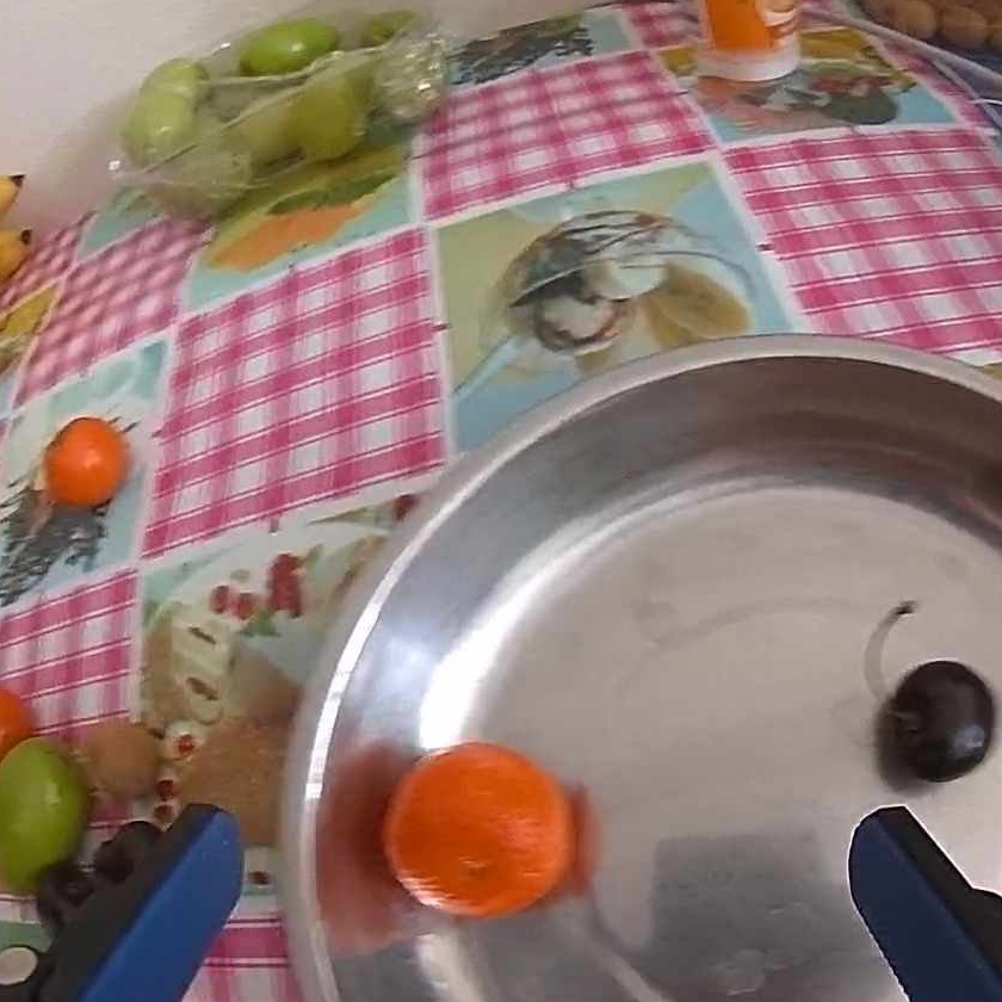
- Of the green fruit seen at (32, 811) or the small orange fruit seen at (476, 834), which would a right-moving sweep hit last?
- The small orange fruit.
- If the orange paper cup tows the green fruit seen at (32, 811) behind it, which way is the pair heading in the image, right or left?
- Right.
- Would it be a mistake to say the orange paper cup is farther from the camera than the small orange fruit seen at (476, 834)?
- No.
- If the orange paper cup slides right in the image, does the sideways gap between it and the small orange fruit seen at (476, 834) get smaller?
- No.
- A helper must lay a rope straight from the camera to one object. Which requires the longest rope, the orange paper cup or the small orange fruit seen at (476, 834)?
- The orange paper cup.
